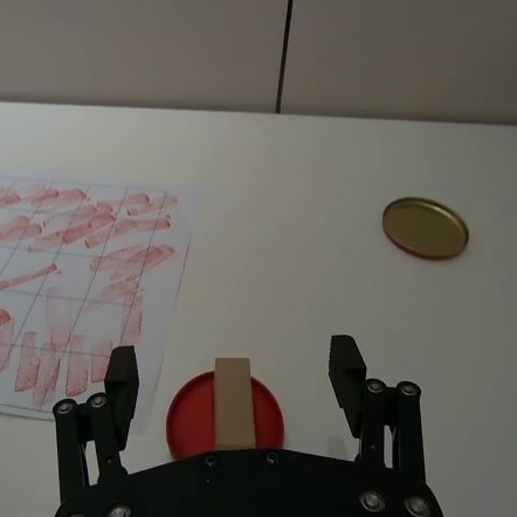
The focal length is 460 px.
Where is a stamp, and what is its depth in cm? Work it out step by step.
Position in the image: (233, 402)
Opposite edges: (214, 404), (251, 403)
Apparent span = √((251 - 214)² + (404 - 403)²) = 37 px
Physical span ≈ 1.8 cm
Depth = focal length × physical span / apparent span = 460 × 1.8 / 37 = 22.4 cm
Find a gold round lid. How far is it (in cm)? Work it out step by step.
Position in the image: (424, 228)
Opposite edges: (382, 214), (466, 242)
Apparent span = √((466 - 382)² + (242 - 214)²) = 89 px
Physical span ≈ 6.6 cm
Depth = focal length × physical span / apparent span = 460 × 6.6 / 89 = 34.1 cm
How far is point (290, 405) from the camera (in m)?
0.266
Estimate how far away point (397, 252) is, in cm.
34.8
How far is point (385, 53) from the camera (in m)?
0.429
